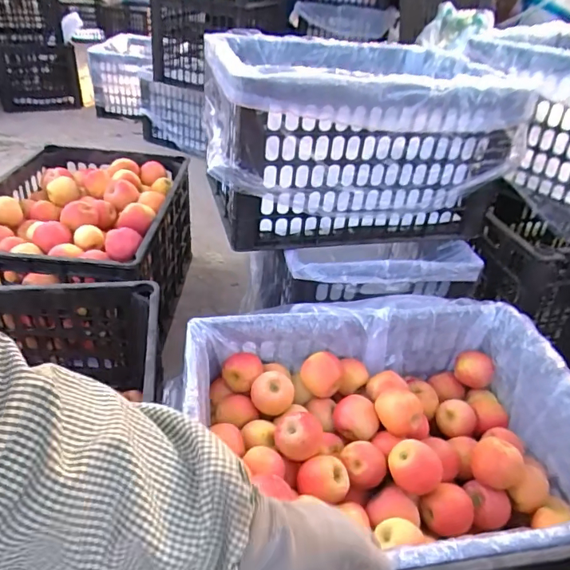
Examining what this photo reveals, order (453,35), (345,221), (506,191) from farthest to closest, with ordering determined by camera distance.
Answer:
(453,35) > (506,191) > (345,221)

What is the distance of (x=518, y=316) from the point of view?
0.694 metres

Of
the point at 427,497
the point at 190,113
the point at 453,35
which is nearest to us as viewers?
the point at 427,497

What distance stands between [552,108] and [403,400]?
636 mm

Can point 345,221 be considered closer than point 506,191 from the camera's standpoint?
Yes

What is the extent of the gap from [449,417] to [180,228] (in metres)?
0.732

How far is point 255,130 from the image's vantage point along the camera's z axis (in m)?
0.652

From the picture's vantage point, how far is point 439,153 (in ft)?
2.553

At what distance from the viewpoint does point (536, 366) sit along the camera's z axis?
64.2 cm

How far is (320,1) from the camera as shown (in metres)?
1.862

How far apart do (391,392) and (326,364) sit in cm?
9.5

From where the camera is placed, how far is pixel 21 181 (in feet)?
3.255

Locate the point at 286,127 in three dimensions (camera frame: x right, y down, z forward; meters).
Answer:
(0.003, -0.228, 0.678)

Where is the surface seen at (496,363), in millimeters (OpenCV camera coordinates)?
(320, 119, 710)

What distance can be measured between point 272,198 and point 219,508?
1.737 feet

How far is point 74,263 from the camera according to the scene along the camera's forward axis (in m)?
0.727

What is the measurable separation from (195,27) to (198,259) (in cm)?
98.1

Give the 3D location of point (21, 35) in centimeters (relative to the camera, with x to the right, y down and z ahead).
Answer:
(-121.0, -114.8, 215.6)

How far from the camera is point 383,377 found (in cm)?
66.5

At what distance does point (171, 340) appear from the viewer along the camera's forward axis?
106.5 cm

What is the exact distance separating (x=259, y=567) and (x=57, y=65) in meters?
2.345

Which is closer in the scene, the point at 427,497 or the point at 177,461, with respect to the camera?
the point at 177,461
